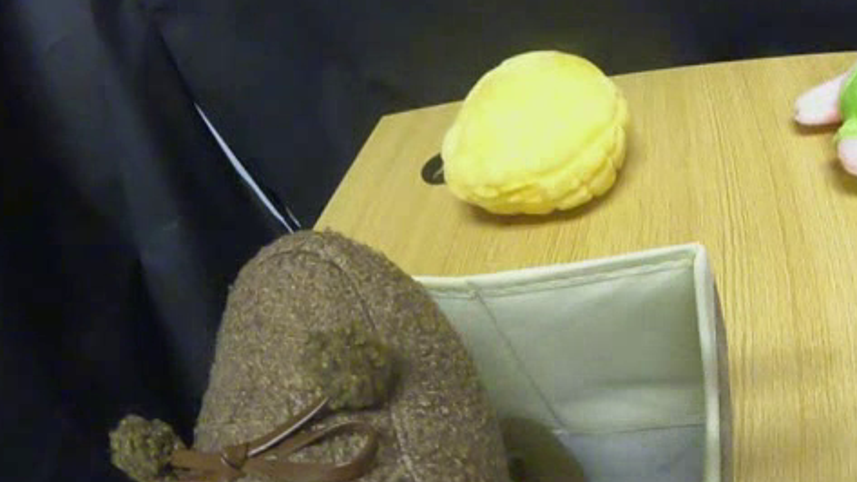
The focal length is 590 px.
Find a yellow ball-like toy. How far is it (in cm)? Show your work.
Location: (535, 142)
Endpoints: (446, 133), (625, 133)
Apparent size = 625 - 446 = 179 px
Real size ~ 14.6 cm
Depth = focal length * real size / apparent size = 590 * 14.6 / 179 = 48.1 cm
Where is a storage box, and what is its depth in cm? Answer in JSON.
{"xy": [591, 336], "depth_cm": 23.7}
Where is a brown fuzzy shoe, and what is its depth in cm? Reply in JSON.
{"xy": [350, 426], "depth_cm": 12.8}
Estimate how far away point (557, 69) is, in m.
0.479
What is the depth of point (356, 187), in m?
0.675
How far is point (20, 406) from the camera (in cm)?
58.6
